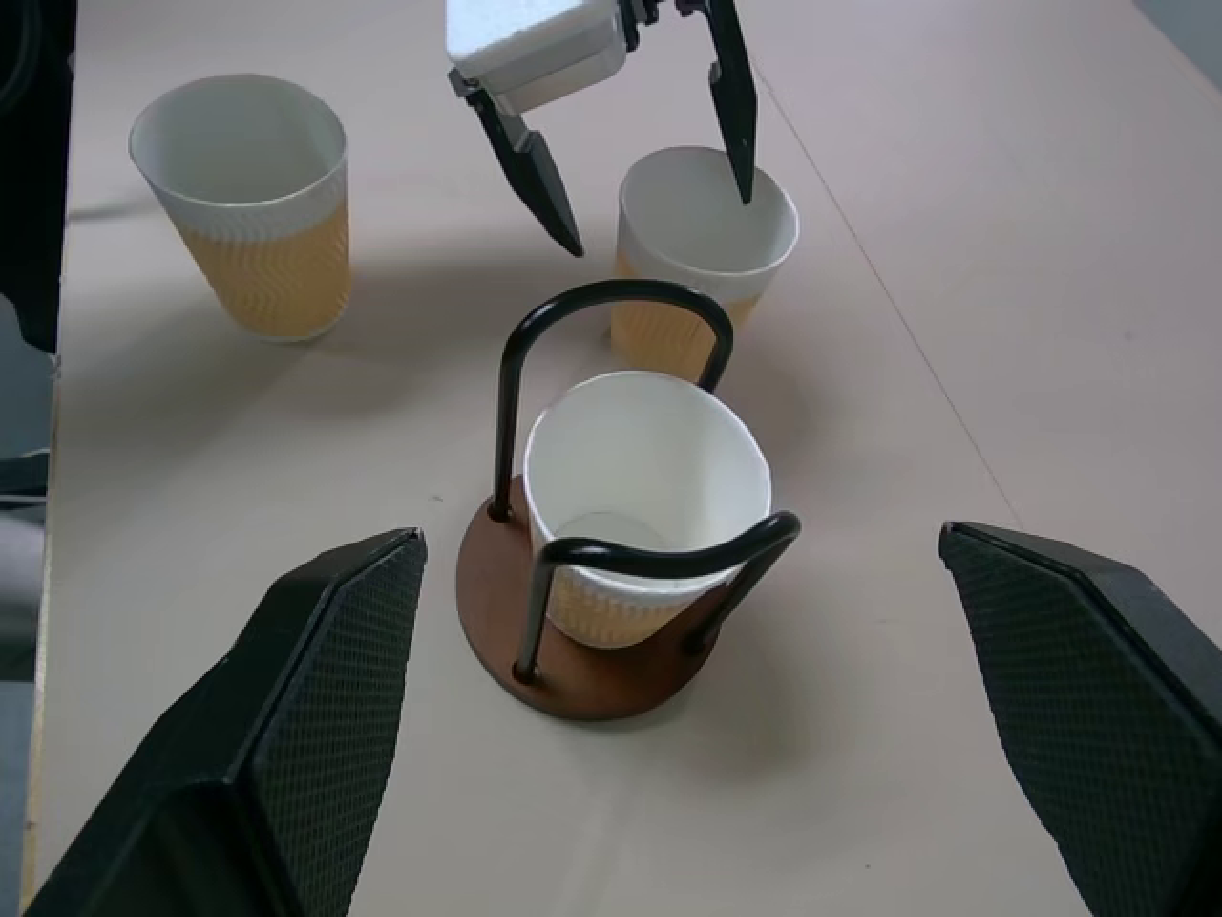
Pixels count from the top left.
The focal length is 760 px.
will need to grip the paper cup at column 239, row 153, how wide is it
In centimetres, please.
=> 6.8 cm
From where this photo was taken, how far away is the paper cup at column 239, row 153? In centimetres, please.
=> 29.6 cm
